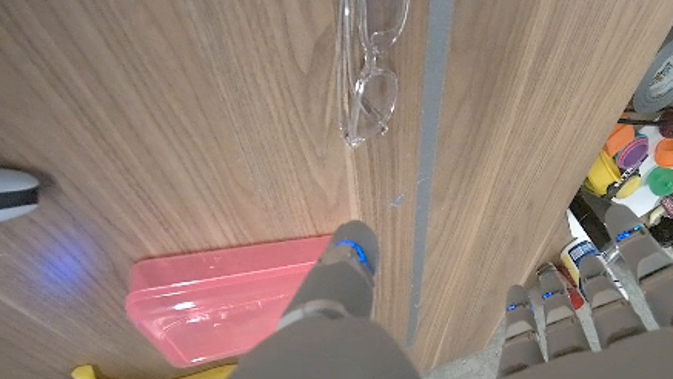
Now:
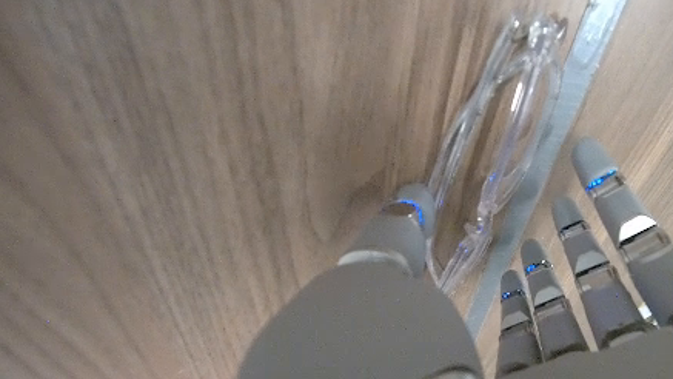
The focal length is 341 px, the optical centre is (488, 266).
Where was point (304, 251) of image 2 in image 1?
[294, 80]
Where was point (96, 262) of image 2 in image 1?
[192, 75]
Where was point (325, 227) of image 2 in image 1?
[304, 63]
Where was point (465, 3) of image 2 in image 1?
out of view
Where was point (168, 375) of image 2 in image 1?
[233, 161]
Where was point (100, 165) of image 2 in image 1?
[190, 17]
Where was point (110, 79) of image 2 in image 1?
out of view
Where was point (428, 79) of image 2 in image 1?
out of view
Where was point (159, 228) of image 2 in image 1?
[218, 57]
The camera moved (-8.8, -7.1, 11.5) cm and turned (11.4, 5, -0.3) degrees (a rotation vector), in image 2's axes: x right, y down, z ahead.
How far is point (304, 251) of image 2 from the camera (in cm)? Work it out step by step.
Same point in image 1: (294, 80)
Lens distortion: small, but non-square pixels can throw off triangulation
Depth ≈ 14.4 cm
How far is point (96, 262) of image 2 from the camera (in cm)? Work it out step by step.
Same point in image 1: (192, 75)
Lens distortion: small, but non-square pixels can throw off triangulation
Depth ≈ 11.0 cm
